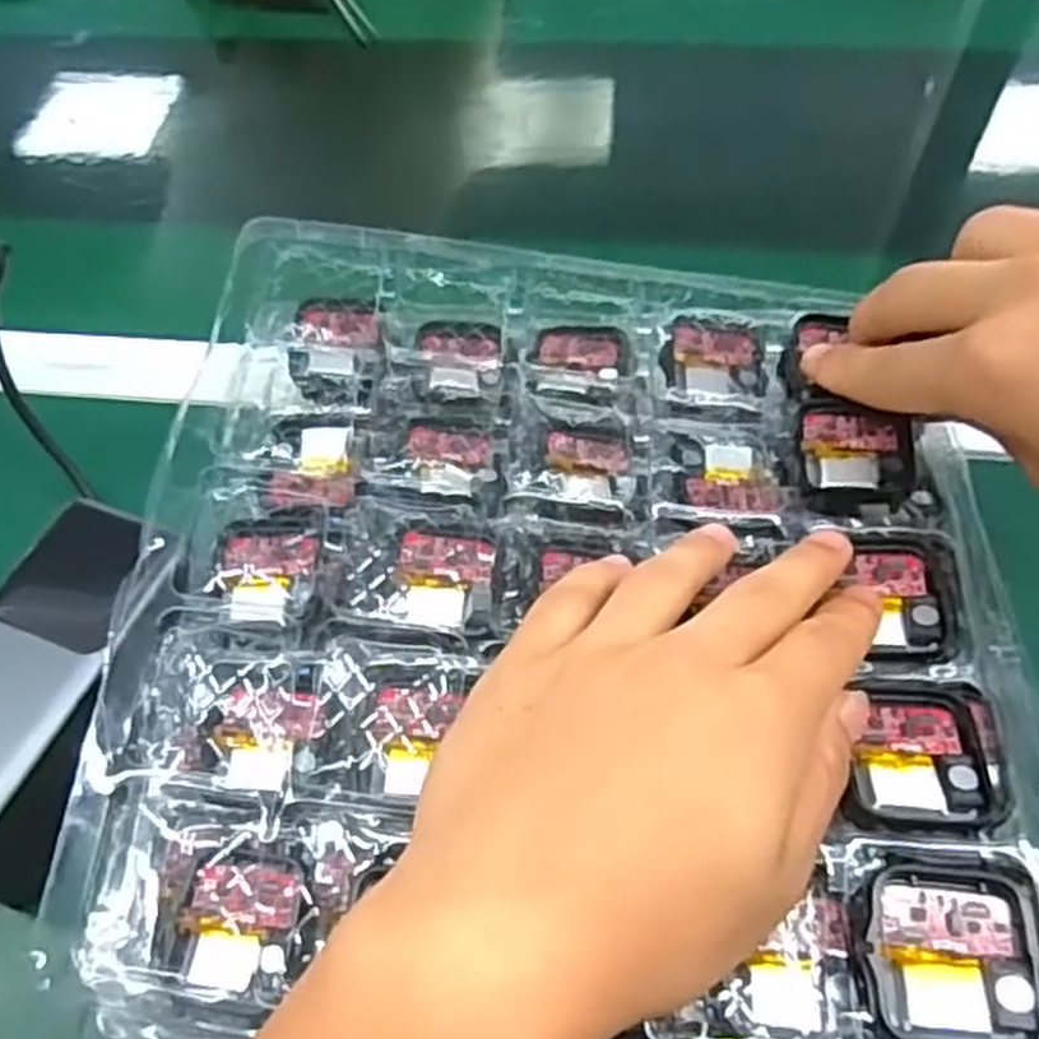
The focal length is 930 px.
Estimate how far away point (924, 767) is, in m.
0.253
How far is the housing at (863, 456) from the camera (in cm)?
31.5
